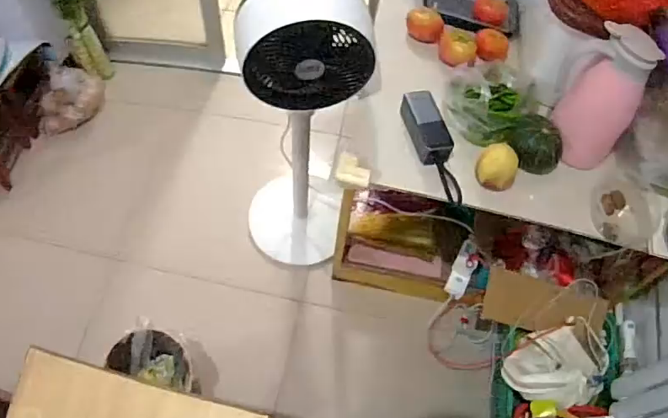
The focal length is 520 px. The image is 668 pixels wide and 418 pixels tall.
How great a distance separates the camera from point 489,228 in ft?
4.04

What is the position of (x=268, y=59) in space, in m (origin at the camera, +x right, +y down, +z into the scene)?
(-0.103, -0.245, 0.819)

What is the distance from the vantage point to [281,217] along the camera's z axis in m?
1.53

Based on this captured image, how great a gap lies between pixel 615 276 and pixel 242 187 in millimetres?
1092

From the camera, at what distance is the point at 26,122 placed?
1.60m

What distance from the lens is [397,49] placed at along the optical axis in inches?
40.56

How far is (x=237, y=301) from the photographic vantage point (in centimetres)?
142.3

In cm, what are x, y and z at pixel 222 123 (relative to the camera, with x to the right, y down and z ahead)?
(-36.2, -28.4, 166.9)

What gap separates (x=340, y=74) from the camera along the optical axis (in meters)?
0.88

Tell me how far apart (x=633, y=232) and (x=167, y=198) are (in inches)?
51.26

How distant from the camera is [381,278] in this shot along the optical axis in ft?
4.73

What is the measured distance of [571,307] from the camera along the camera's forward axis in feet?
3.93

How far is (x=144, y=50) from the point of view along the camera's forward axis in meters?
1.78

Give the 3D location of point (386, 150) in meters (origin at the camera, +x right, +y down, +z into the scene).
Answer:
(0.093, -0.104, 0.919)
